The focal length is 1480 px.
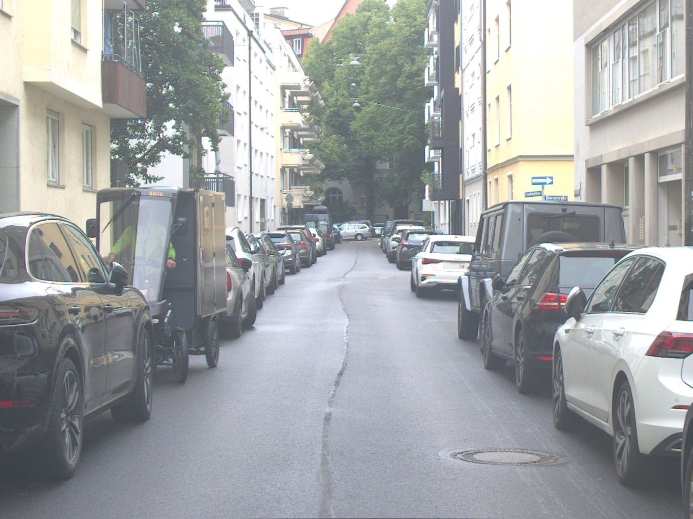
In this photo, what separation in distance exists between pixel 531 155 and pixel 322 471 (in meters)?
43.1

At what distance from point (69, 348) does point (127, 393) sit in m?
2.21

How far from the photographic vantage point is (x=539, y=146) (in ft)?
170

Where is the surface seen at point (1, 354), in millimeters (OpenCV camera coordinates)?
(-1923, 525, 8308)

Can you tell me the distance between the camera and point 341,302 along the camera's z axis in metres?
30.6

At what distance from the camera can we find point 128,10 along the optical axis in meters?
38.3

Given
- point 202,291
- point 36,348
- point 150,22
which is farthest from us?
point 150,22

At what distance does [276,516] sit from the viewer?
7914 millimetres

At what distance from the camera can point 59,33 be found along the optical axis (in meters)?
27.3

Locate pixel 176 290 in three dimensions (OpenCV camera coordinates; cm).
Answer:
(-178, 32, 1555)

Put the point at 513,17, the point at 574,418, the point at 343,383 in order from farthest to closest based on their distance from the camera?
the point at 513,17 → the point at 343,383 → the point at 574,418

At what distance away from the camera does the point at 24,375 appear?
8.29m

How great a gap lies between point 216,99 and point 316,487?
31.3 meters

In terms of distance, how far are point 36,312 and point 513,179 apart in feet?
165

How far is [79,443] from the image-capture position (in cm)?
901

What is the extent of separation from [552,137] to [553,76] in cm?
211

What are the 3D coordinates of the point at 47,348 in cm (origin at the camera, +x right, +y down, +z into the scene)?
(-170, 51, 848)

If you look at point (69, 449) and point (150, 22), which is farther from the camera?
point (150, 22)

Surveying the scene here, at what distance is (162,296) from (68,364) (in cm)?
649

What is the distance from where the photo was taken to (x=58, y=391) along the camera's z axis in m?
8.49

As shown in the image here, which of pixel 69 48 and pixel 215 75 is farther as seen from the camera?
pixel 215 75

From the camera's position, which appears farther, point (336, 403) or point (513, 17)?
point (513, 17)

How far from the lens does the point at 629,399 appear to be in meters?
9.19
